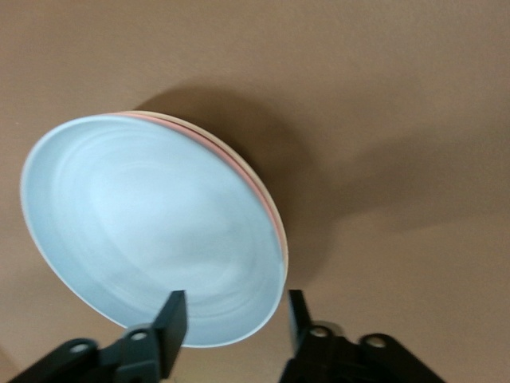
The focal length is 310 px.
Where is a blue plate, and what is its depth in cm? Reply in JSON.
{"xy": [151, 235], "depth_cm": 25.4}
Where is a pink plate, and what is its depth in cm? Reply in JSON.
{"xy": [239, 165], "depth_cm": 19.3}
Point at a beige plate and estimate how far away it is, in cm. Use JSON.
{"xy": [282, 238], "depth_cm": 20.1}
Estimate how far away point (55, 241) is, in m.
0.248
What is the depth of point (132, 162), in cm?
22.2
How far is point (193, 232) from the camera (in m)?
0.239
